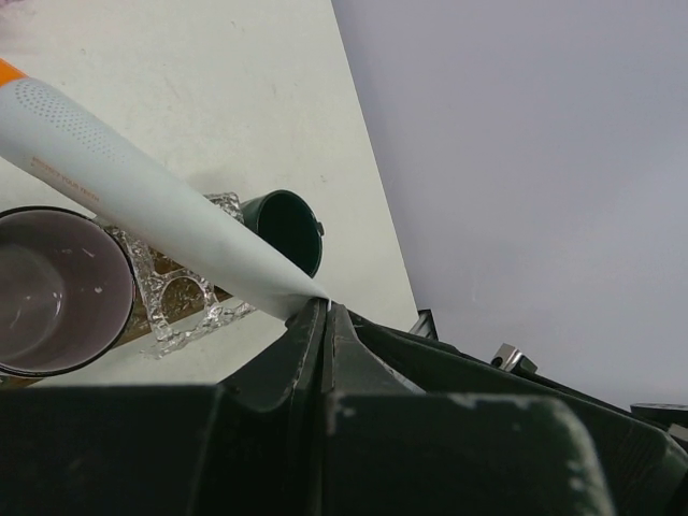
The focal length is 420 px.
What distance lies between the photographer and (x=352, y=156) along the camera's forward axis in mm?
713

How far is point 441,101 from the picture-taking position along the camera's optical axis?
28.57 inches

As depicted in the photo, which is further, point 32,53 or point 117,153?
point 32,53

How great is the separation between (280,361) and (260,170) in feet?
1.521

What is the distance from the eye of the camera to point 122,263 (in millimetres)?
253

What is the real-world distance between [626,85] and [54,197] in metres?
0.710

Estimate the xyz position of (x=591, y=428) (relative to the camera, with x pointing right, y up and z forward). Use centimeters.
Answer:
(6.7, -4.4, 11.2)

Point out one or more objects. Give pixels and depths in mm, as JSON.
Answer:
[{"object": "dark green cup", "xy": [285, 228], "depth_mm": 430}, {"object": "pale purple cup", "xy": [43, 290], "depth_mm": 288}]

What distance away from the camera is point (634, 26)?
1.861 feet

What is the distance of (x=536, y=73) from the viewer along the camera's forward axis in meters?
0.642

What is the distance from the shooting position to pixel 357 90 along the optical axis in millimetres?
792

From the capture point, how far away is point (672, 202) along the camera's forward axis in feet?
1.992

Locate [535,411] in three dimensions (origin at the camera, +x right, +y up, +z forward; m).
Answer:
(0.015, -0.011, 0.032)

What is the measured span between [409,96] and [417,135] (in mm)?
71

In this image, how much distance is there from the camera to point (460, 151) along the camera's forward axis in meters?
0.736

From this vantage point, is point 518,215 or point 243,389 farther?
point 518,215

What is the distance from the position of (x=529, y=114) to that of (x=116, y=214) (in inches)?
27.11

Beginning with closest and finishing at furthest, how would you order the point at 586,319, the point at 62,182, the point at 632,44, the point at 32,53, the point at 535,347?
the point at 62,182, the point at 32,53, the point at 632,44, the point at 586,319, the point at 535,347
